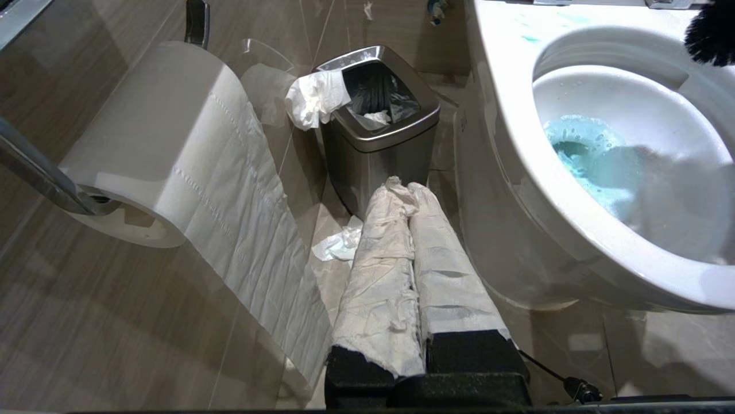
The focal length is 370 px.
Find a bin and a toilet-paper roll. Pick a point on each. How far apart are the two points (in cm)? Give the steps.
Bin: pixel (374, 151), depth ≈ 64.6 cm
Toilet-paper roll: pixel (169, 153), depth ≈ 20.4 cm
Offset in the image plane ≈ 14.0 cm
Depth offset = 64.6 − 20.4 = 44.2 cm
Total distance = √(offset in the image plane² + depth offset²) = √(14.0² + 44.2²) = 46.4 cm
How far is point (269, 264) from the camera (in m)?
0.335
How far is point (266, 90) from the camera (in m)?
0.530
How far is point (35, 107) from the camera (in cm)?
22.1
